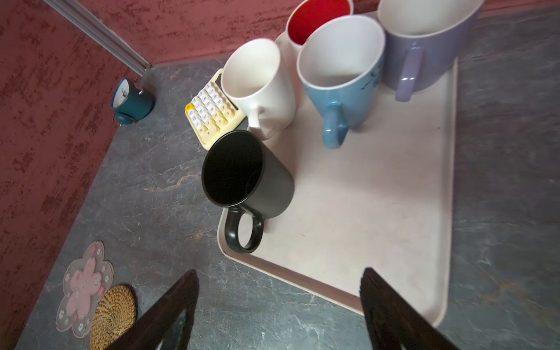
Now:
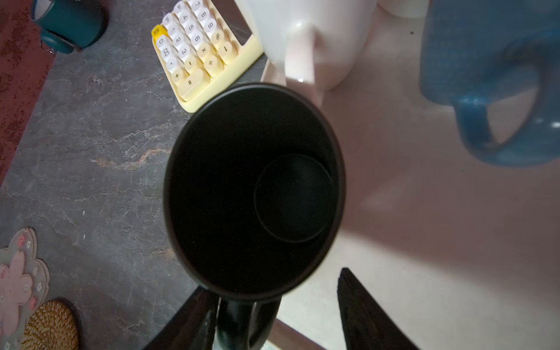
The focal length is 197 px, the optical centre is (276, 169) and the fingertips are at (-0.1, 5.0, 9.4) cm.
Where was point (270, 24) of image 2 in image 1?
[243, 106]
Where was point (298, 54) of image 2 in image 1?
[253, 117]
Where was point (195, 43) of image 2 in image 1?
[211, 111]
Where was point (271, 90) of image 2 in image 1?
[243, 132]
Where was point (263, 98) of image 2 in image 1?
[240, 135]
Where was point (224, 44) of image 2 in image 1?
[227, 110]
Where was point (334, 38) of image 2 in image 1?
[271, 107]
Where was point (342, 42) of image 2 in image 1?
[276, 108]
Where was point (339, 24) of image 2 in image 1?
[274, 102]
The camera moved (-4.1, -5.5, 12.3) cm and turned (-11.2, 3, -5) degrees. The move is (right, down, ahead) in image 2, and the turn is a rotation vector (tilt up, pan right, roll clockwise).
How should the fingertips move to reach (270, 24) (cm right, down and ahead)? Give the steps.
Same point in image 1: (243, 106)
Lens distortion: small
With the camera's turn undone = (243, 106) rotated by (11.2, -3, 5) degrees = (237, 56)
Disparity in x = 237 − 270 = -33 px
Pixels from centre = 237 − 276 = -39 px
Depth = (focal length × move right − pixels from centre × move ahead) / disparity = (197 × (-4.1) − (-39) × 12.3) / (-33) = (-807.7 − (-479.7)) / (-33) = -328 / (-33) = 9.9 cm
Right of the camera ≈ -0.3 cm
Down from the camera ≈ -6.9 cm
Offset = (right, down, depth) − fingertips = (-0.3, -6.9, 9.9) − (-0.1, 5.0, 9.4) = (-0.2, -11.9, 0.5) cm
If I closed now, would that point be between the fingertips? no
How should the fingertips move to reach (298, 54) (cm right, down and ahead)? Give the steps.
Same point in image 1: (253, 117)
Lens distortion: small
With the camera's turn undone = (253, 117) rotated by (11.2, -3, 5) degrees = (247, 70)
Disparity in x = 247 − 298 = -51 px
Pixels from centre = 247 − 276 = -29 px
Depth = (focal length × move right − pixels from centre × move ahead) / disparity = (197 × (-4.1) − (-29) × 12.3) / (-51) = (-807.7 − (-356.7)) / (-51) = -451 / (-51) = 8.8 cm
Right of the camera ≈ 1.0 cm
Down from the camera ≈ -4.9 cm
Offset = (right, down, depth) − fingertips = (1.0, -4.9, 8.8) − (-0.1, 5.0, 9.4) = (1.1, -9.9, -0.6) cm
If I closed now, would that point be between the fingertips? no
